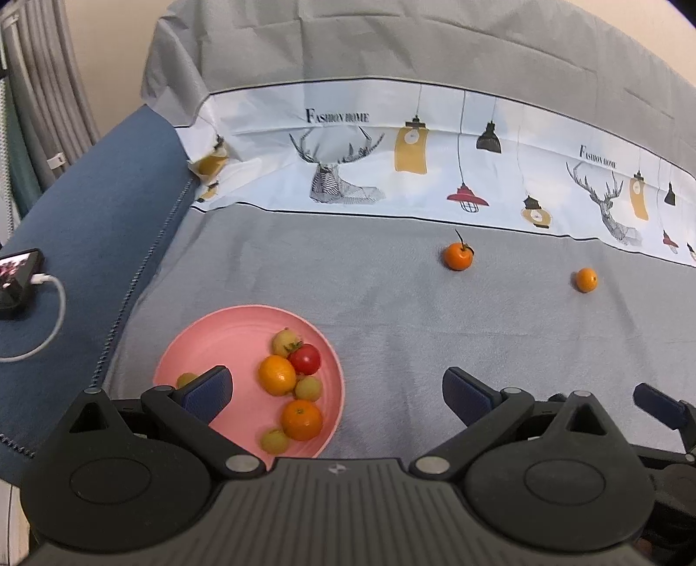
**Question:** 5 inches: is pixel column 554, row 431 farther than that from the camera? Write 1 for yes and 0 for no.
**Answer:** 0

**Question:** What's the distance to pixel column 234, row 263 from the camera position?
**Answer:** 42.6 centimeters

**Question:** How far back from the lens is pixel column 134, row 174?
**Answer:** 36.9 centimeters

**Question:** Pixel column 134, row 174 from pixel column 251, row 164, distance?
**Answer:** 24.4 centimeters

